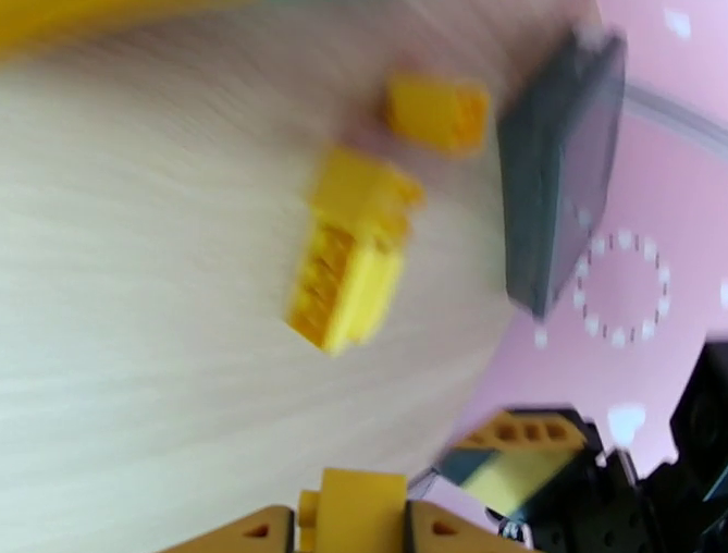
- Can you estimate how far the spot at 89,228 is from the spot at 432,191 (centimeters)?
= 21.8
- The spot at 393,354 — depth (centimeters)?
= 36.6
- Between the spot at 183,42 and the spot at 369,33, how far is it (centimeters)?
= 9.5
